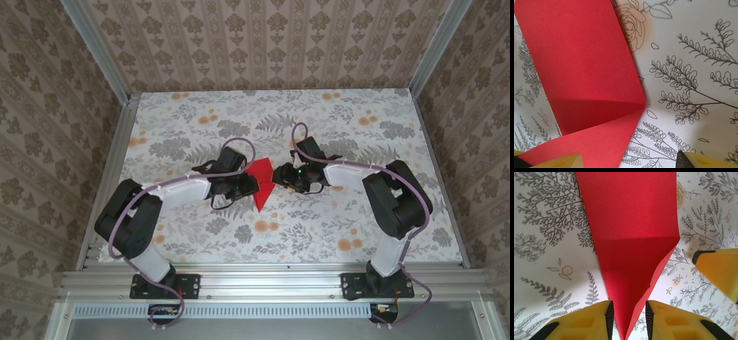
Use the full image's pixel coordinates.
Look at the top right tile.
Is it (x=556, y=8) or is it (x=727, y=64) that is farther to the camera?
(x=556, y=8)

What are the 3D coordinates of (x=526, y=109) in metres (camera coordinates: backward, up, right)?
(-0.208, -0.027, -0.104)

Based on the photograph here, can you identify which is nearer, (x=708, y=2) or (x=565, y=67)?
(x=708, y=2)

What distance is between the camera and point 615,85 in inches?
4.64

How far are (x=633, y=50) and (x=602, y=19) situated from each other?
2.6 cm

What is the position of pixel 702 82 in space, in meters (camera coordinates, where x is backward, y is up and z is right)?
(-0.087, 0.001, 0.034)

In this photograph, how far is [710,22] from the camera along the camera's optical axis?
8.0 centimetres

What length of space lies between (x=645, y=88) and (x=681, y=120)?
0.025 metres

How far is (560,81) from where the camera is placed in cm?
15.1

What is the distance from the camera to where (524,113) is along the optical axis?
21.5 centimetres

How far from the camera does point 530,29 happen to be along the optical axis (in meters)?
0.158

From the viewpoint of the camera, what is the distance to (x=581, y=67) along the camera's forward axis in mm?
131

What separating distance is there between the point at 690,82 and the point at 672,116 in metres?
0.021

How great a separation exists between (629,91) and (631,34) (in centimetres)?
3.1

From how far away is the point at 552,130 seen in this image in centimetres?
18.3

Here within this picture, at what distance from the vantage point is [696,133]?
95 millimetres

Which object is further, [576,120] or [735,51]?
[576,120]
